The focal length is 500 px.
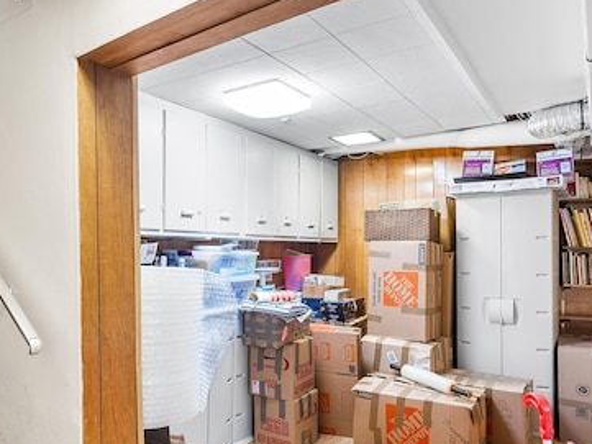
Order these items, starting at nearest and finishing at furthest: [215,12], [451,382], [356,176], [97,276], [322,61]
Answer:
[215,12]
[97,276]
[322,61]
[451,382]
[356,176]

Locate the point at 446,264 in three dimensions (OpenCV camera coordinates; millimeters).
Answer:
(1209, 352, 4240)

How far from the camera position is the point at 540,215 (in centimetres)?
406

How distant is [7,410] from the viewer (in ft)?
5.22

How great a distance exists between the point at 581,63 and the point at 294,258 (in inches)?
103

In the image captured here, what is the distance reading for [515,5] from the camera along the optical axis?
222 cm

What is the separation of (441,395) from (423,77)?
1929 mm

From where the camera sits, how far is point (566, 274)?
168 inches

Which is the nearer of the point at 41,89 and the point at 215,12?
the point at 215,12

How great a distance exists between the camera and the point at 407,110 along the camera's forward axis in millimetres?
3640

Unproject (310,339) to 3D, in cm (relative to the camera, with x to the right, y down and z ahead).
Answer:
(10, 86, 368)

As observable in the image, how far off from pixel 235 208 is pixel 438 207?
1740 millimetres

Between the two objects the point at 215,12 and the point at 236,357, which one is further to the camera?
the point at 236,357

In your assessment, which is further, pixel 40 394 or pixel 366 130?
pixel 366 130

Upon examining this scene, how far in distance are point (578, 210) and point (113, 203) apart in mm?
3924

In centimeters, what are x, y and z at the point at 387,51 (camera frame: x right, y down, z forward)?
(45, -85, 260)

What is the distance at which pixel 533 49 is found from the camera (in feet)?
8.85

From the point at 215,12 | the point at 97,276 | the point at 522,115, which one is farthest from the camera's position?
the point at 522,115

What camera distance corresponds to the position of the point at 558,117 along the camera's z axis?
364cm

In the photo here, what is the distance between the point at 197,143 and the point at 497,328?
108 inches

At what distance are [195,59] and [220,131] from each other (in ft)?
3.53

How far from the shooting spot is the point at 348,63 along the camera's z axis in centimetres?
273

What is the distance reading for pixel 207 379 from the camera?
7.02 ft
